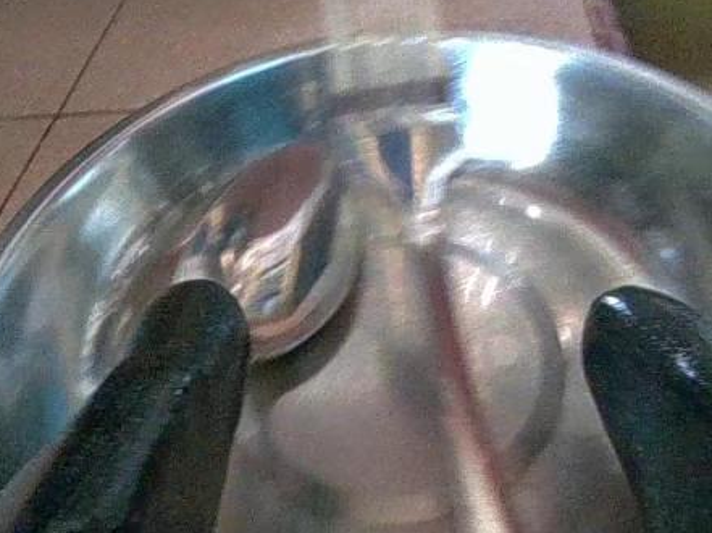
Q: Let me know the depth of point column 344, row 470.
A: Roughly 130 mm.
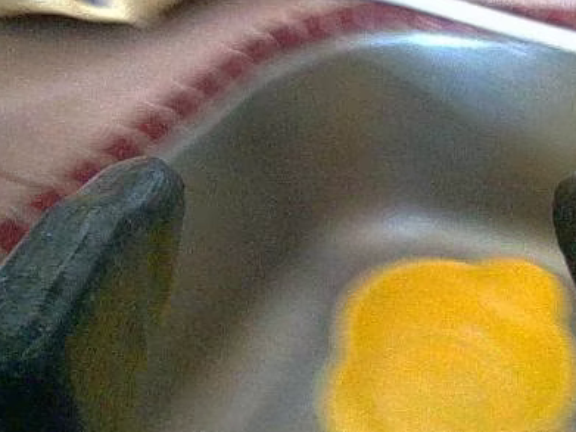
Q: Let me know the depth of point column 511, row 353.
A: Roughly 262 mm.
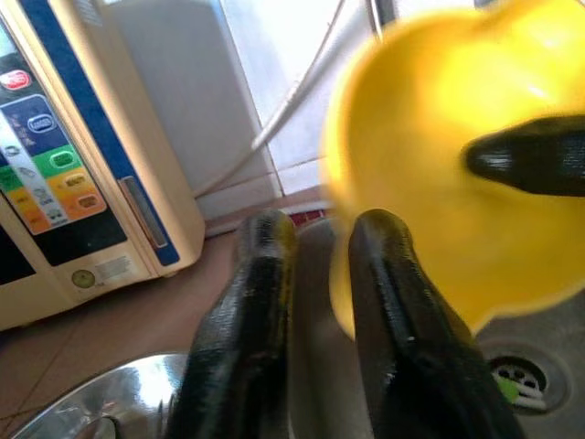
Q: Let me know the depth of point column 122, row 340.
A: Roughly 302 mm.
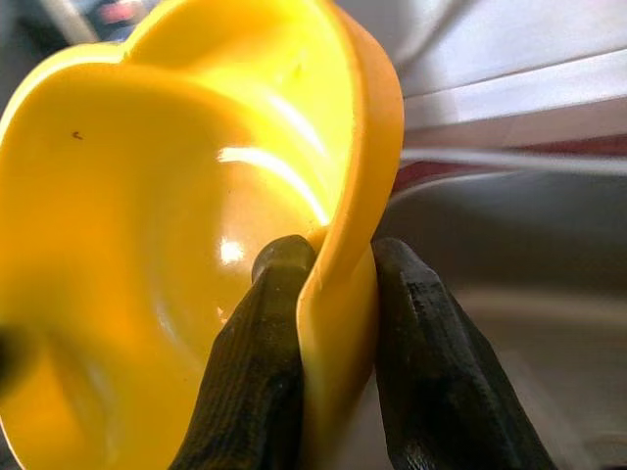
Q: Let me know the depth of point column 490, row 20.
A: Roughly 314 mm.
